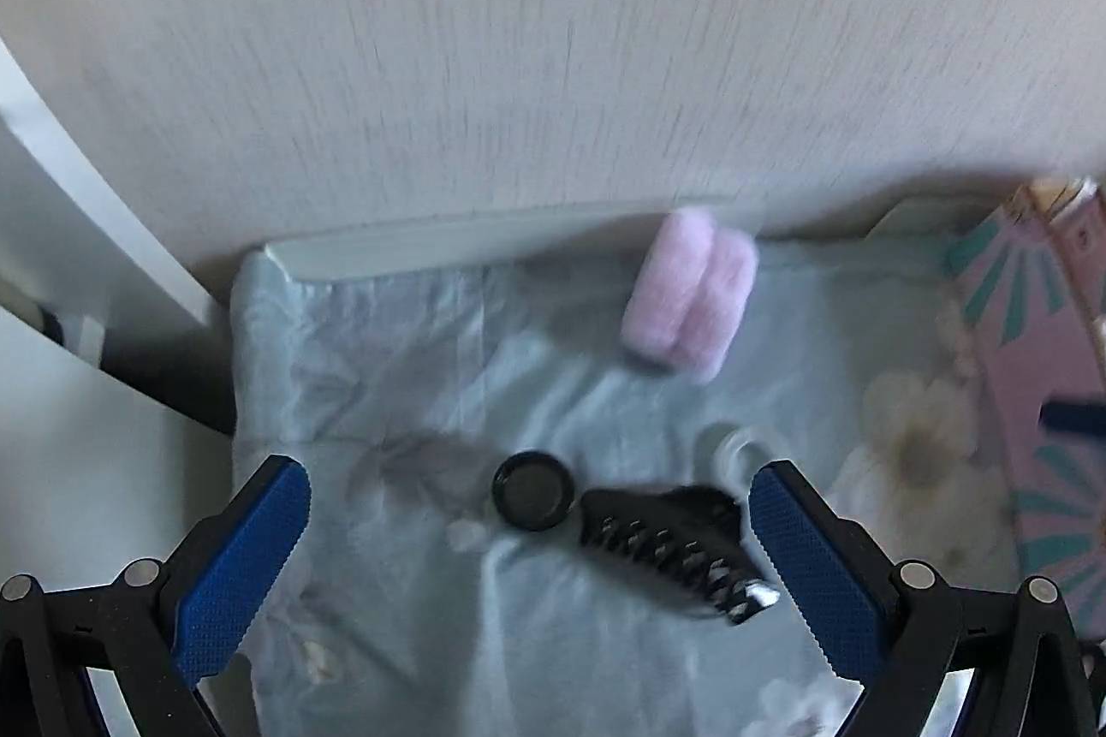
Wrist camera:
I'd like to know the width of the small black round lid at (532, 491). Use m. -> 0.04 m.
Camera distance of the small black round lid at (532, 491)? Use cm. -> 23 cm.
